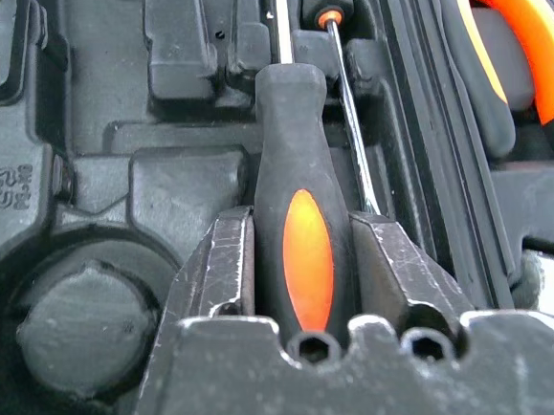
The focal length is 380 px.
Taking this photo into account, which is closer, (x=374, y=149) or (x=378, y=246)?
(x=378, y=246)

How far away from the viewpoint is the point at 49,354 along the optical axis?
0.315ft

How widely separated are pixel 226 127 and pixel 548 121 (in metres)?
0.12

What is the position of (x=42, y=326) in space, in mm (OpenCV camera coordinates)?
(-61, 31, 98)

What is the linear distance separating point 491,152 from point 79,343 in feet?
0.44

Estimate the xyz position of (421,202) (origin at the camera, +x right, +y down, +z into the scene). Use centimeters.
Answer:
(4.5, -0.2, 12.0)

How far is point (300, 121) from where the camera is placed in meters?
0.10

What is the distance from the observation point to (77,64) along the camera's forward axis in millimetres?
136

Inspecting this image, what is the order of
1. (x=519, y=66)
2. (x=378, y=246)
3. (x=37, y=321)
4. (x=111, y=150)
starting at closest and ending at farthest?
(x=378, y=246), (x=37, y=321), (x=111, y=150), (x=519, y=66)

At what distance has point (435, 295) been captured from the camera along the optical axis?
0.206 feet

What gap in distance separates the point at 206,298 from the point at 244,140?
0.08 metres

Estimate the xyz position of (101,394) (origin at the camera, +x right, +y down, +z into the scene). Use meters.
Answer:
(-0.044, 0.047, 0.095)

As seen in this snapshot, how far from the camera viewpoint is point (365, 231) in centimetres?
8.5

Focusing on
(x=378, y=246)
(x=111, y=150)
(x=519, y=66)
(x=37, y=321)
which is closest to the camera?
(x=378, y=246)

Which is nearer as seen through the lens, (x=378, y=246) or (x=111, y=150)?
(x=378, y=246)

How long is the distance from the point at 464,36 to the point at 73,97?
0.458 ft

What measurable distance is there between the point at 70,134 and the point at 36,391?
7.7 centimetres

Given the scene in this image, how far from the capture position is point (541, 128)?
143 millimetres

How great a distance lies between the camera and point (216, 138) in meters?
0.13

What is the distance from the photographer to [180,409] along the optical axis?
0.128 ft

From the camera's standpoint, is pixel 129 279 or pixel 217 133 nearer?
pixel 129 279

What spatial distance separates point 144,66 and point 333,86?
0.07m

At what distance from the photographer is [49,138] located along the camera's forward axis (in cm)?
11.5
